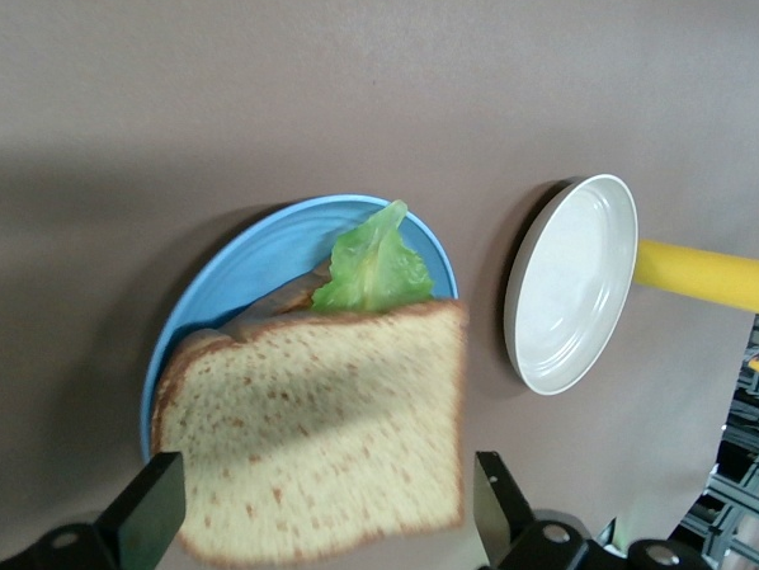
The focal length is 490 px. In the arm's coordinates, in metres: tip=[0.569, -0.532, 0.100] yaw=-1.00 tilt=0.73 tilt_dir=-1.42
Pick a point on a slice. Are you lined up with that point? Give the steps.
Slice: at (314, 428)
Where the gripper would land, going straight down: (251, 388)
Error right in the picture ~ 0.019 m
Error up in the picture ~ -0.020 m
Picture right, in the arm's axes = (cos(yaw), sin(yaw)) = (cos(-1.00), sin(-1.00)) = (0.540, -0.841)
Picture up, in the arm's axes = (-sin(yaw), cos(yaw)) = (0.841, 0.540)
Move = error right * picture right + error up * picture up = 0.019 * (0.540, -0.841) + (-0.020) * (0.841, 0.540) = (-0.007, -0.027) m
Target = tip + move = (0.569, -0.532) + (-0.007, -0.027) = (0.562, -0.559) m
Distance to move = sqrt((-0.007)**2 + (-0.027)**2) = 0.028 m
Lined up (within 0.02 m)? 0.028 >= 0.02, so no
